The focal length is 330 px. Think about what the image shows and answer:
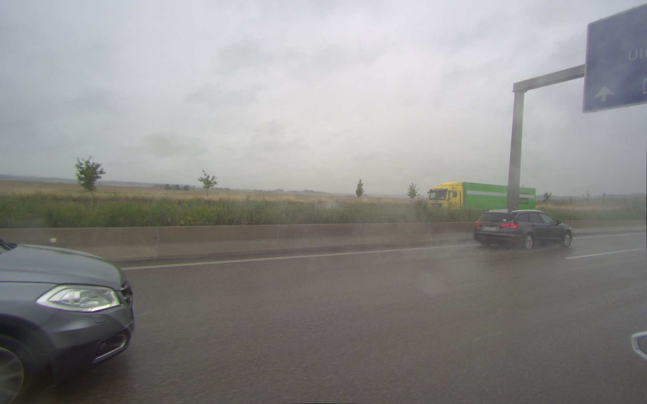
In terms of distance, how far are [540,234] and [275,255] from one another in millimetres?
10225

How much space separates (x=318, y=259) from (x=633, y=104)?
1589cm

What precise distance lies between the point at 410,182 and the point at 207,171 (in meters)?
28.9

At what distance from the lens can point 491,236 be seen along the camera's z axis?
36.6 feet

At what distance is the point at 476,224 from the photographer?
10.9m

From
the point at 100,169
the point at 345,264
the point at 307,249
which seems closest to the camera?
the point at 345,264

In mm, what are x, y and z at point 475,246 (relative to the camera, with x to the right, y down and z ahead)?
(4743, 1295, 10496)

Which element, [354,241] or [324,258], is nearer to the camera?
[324,258]

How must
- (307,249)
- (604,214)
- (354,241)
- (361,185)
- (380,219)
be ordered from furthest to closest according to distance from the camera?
(361,185) → (604,214) → (380,219) → (354,241) → (307,249)

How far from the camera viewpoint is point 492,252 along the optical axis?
34.0ft

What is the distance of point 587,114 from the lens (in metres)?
15.6

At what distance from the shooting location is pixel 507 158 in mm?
19193

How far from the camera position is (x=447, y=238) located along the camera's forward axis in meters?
11.4

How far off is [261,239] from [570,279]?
7.90m

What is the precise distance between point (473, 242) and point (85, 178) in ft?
106

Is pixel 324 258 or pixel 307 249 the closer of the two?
pixel 324 258

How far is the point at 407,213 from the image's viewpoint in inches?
565

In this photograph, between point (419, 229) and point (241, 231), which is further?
point (419, 229)

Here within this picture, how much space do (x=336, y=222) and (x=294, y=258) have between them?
355 cm

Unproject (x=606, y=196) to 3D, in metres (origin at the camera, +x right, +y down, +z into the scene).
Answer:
(13.09, -0.37, 15.47)

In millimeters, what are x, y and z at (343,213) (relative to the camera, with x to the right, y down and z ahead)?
(686, 337, 12933)

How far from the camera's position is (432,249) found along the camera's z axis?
397 inches

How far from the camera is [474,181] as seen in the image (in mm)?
35112
